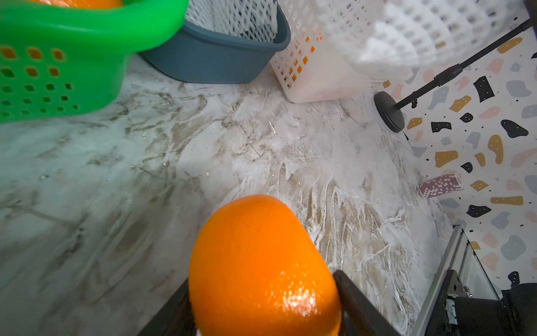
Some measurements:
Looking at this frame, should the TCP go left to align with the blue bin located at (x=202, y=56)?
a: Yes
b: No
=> a
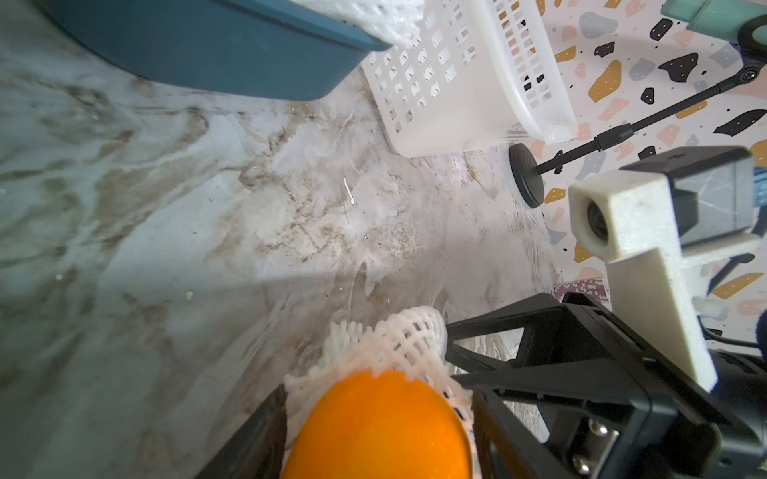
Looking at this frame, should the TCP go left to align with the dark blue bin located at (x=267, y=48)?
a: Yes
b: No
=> a
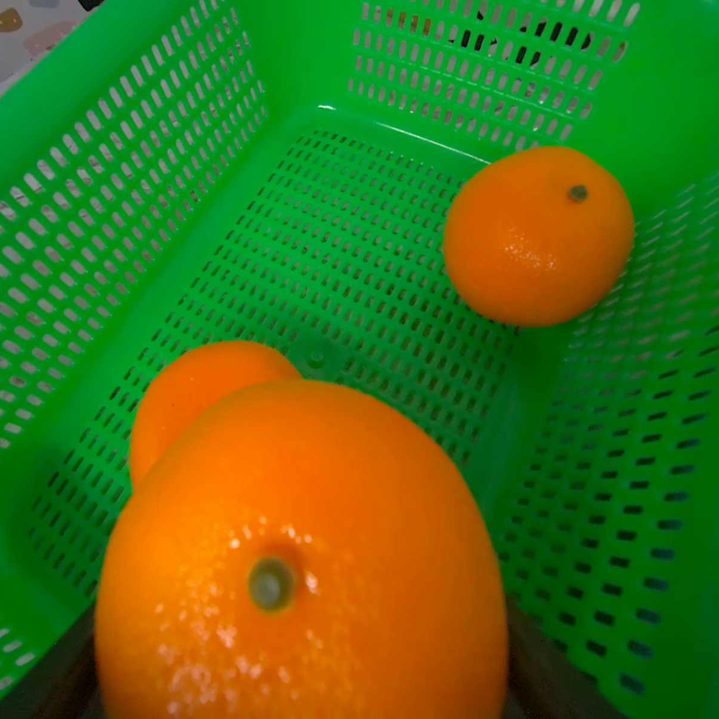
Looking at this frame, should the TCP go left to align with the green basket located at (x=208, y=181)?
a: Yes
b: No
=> a
